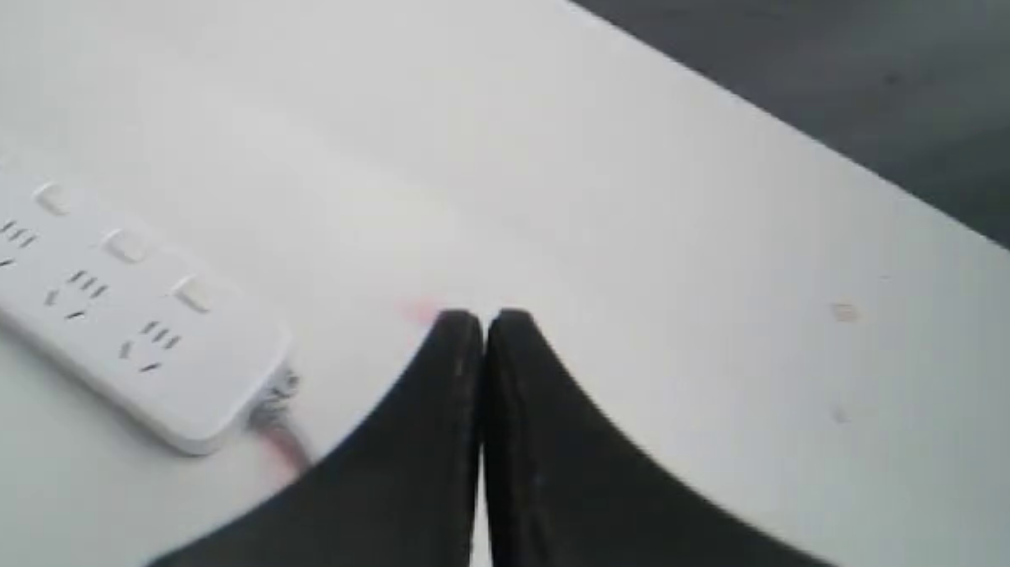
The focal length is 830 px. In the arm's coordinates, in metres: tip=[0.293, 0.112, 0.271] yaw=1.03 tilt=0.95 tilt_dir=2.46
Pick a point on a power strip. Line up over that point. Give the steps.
Power strip: pixel (90, 291)
Going straight down, the gripper lands: below the picture
Error right in the picture ≈ -0.121 m
Error up in the picture ≈ 0.126 m
Picture right, in the arm's axes = (cos(yaw), sin(yaw)) = (cos(1.03), sin(1.03)) = (0.515, 0.857)
Picture up, in the arm's axes = (-sin(yaw), cos(yaw)) = (-0.857, 0.515)
Move = error right * picture right + error up * picture up = -0.121 * (0.515, 0.857) + 0.126 * (-0.857, 0.515) = (-0.170, -0.039) m
Target = tip + move = (0.293, 0.112) + (-0.170, -0.039) = (0.123, 0.073) m
Distance to move = sqrt((-0.170)^2 + (-0.039)^2) = 0.174 m
Lined up before moving (within 0.02 m)? 0.174 >= 0.02, so no
